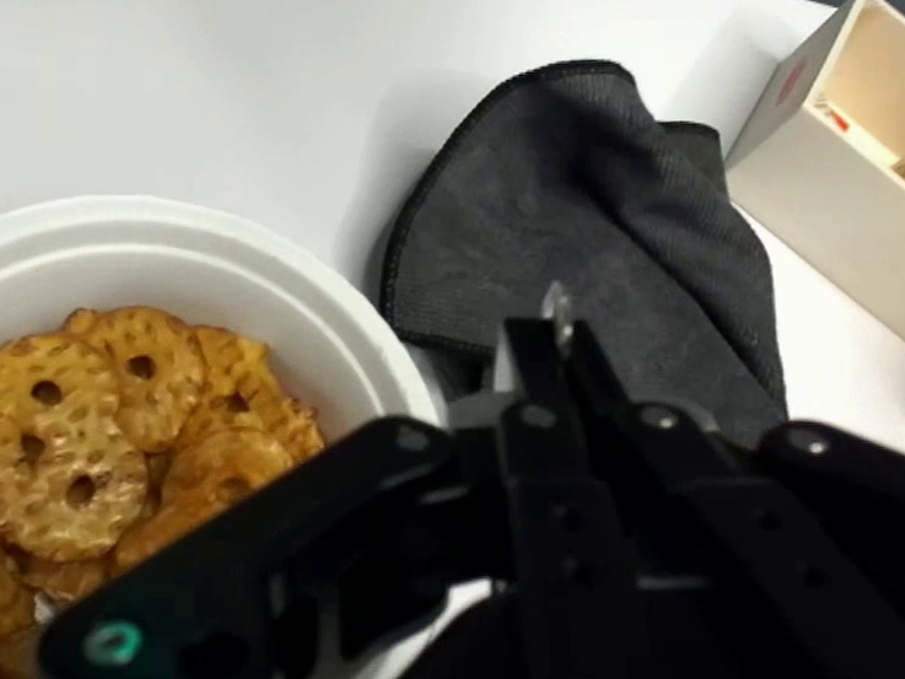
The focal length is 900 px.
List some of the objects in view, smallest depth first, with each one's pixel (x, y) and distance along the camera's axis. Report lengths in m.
wheel-shaped snack: [227, 465], 0.233 m
wheel-shaped snack: [157, 359], 0.247 m
wheel-shaped snack: [242, 382], 0.256 m
dark gray cloth: [563, 172], 0.363 m

